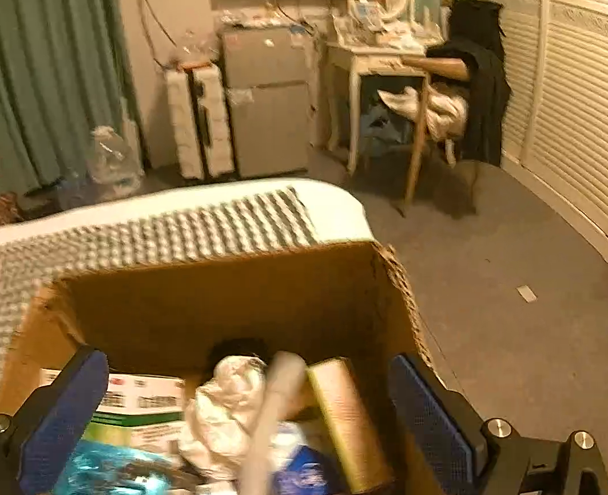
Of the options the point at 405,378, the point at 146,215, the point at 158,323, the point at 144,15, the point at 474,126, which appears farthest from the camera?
the point at 144,15

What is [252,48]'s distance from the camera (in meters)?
1.477

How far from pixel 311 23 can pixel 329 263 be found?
1957mm

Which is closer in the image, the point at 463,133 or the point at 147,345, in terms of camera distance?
the point at 147,345

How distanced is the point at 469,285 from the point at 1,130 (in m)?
2.669

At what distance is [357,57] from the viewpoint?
1557 mm

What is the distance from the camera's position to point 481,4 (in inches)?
60.34

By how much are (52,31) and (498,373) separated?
268.6 centimetres

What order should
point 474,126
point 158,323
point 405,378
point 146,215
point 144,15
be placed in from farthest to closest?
point 144,15
point 474,126
point 146,215
point 158,323
point 405,378

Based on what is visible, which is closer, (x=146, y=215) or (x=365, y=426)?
(x=365, y=426)

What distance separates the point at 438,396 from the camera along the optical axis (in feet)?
0.274

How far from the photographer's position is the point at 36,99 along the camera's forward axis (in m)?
1.583

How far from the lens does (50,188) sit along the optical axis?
1.837m

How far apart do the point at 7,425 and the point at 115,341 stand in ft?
0.807

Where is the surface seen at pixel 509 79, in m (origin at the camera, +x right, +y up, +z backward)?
(1.352, 1.041, -1.792)

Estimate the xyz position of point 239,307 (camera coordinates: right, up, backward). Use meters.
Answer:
(-0.049, -0.047, -0.270)

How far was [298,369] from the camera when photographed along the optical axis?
0.866 ft

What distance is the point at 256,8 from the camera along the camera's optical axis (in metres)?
1.633

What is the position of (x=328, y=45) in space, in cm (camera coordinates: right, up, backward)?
(17.5, 112.7, -175.9)

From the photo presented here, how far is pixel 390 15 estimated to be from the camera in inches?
67.98

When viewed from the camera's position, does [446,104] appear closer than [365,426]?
No

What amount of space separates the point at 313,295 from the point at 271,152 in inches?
65.80

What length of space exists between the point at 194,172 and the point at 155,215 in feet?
4.303
